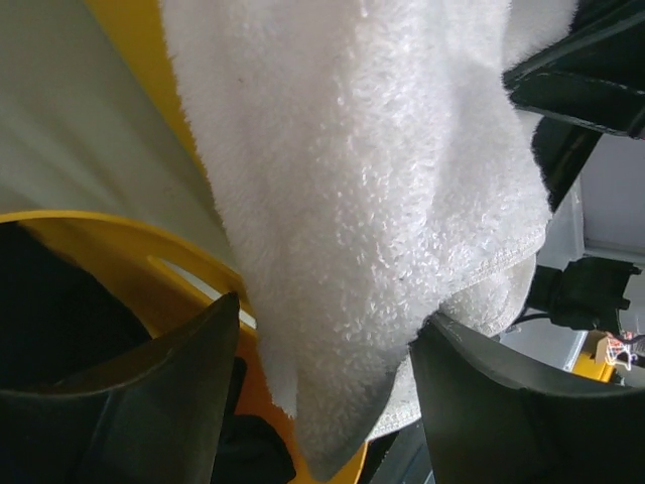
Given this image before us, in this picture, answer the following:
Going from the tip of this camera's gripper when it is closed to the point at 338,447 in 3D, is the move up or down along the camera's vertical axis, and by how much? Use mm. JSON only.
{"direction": "down", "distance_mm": 42}

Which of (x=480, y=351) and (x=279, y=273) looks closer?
(x=480, y=351)

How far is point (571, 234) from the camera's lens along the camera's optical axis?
0.74 metres

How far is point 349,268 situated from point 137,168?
164 mm

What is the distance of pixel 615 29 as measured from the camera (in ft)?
0.62

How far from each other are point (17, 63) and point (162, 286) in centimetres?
11.6

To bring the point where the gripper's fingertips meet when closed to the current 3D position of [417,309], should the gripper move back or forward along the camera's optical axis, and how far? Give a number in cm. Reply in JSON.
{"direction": "back", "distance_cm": 4.2}

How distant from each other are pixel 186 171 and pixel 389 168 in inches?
6.64

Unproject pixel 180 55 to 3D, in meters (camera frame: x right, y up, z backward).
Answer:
(-0.041, 0.055, -0.113)

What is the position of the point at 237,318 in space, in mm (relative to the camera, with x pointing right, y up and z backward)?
(-31, -26, -142)

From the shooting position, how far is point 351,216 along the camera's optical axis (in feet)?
0.32

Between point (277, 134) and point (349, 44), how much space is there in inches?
1.09

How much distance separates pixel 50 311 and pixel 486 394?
18.8cm

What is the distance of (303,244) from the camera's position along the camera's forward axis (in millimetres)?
103

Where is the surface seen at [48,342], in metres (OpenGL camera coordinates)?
(-0.126, -0.044, -0.180)

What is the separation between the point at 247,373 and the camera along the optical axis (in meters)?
0.25

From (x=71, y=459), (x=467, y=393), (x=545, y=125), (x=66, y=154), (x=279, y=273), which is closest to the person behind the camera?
(x=71, y=459)

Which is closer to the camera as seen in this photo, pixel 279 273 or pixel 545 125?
pixel 279 273

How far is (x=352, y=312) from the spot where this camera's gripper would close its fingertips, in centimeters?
4.9

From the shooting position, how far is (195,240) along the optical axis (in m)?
0.24

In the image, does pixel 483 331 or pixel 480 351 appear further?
pixel 483 331

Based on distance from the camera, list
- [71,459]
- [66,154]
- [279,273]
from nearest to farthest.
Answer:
[71,459] → [279,273] → [66,154]

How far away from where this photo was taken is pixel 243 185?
11.0cm

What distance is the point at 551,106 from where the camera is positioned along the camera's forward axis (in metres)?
0.22

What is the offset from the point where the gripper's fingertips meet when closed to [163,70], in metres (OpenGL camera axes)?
(-0.063, 0.089, -0.010)

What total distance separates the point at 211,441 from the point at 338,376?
1.62 inches

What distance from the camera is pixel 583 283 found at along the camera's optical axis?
46.8cm
